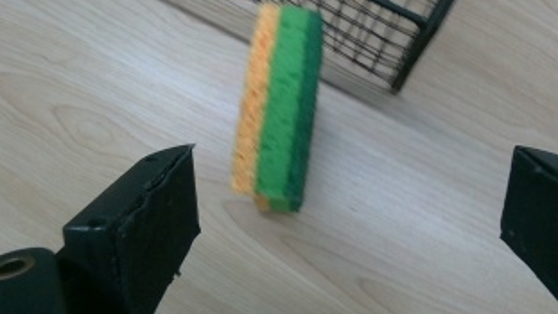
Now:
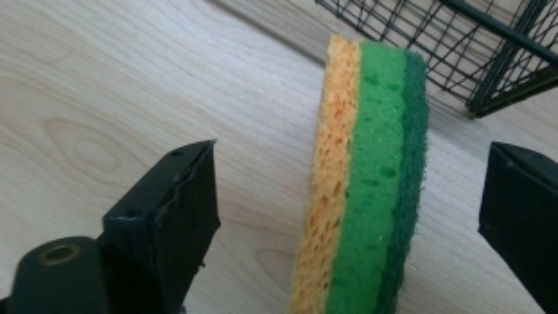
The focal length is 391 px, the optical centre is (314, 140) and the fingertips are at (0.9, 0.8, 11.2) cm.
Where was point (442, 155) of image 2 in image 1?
[374, 123]
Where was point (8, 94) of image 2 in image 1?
[24, 87]
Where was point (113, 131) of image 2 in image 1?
[110, 113]
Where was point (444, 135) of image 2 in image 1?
[374, 108]
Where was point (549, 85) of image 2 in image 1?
[422, 43]
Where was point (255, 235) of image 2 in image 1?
[224, 189]
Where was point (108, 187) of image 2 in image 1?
[104, 157]
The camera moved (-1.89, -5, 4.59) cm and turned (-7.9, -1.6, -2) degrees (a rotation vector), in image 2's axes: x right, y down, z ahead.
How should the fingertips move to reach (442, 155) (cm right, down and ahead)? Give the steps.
Match in image 1: (374, 123)
Lens distortion: small
Without the rotation = (374, 123) rotated by (7.9, 1.6, 2) degrees = (388, 70)
Disparity in y = 70 - 155 = -85 px
Pixels from centre = 70 - 140 = -70 px
Depth = (focal length * move down - pixels from centre * move ahead) / disparity = (391 * (-5) - (-70) * 4.59) / (-85) = (-1955 - (-321.3)) / (-85) = -1633.7 / (-85) = 19.2 cm
Right of the camera = (x - centre x) * depth / focal length = (442 - 314) * 19.2 / 391 = 6.3 cm
Down from the camera = (y - centre y) * depth / focal length = (155 - 140) * 19.2 / 391 = 0.7 cm
From the fingertips = (right, down, depth) - fingertips = (6.3, 0.7, 19.2) - (0.9, 0.8, 11.2) = (5.4, -0.1, 8.0) cm
Between the fingers? no
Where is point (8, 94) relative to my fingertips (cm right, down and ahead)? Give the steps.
Match in image 1: (24, 87)
Lens distortion: small
Without the rotation = (24, 87) rotated by (7.9, 1.6, 2) degrees = (35, 22)
Disparity in y = 22 - 94 = -72 px
Pixels from centre = 22 - 140 = -118 px
Depth = (focal length * move down - pixels from centre * move ahead) / disparity = (391 * (-5) - (-118) * 4.59) / (-72) = (-1955 - (-541.62)) / (-72) = -1413.38 / (-72) = 19.6 cm
Right of the camera: about -15.5 cm
Down from the camera: about -2.4 cm
From the fingertips = (right, down, depth) - fingertips = (-15.5, -2.4, 19.6) - (0.9, 0.8, 11.2) = (-16.4, -3.2, 8.4) cm
Between the fingers? no
